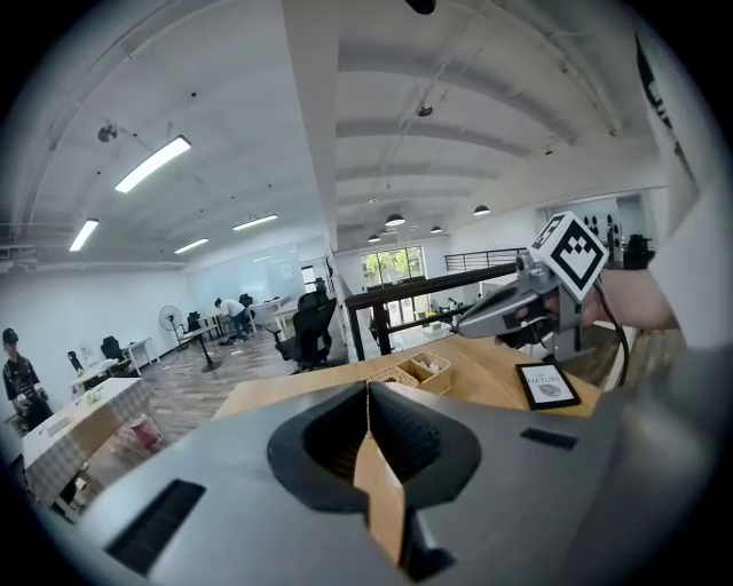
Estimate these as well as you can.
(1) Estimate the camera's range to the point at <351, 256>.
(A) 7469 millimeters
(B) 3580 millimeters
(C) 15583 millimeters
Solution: (A) 7469 millimeters
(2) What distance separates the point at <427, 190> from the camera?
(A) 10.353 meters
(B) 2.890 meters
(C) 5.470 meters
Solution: (C) 5.470 meters
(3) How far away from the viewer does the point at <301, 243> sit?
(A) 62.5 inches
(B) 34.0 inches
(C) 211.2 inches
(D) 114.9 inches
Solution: (C) 211.2 inches
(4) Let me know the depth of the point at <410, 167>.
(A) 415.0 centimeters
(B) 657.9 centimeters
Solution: (A) 415.0 centimeters
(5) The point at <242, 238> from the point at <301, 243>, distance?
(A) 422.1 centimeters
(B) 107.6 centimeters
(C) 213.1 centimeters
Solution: (C) 213.1 centimeters
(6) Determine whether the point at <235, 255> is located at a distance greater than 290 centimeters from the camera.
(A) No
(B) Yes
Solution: (B) Yes
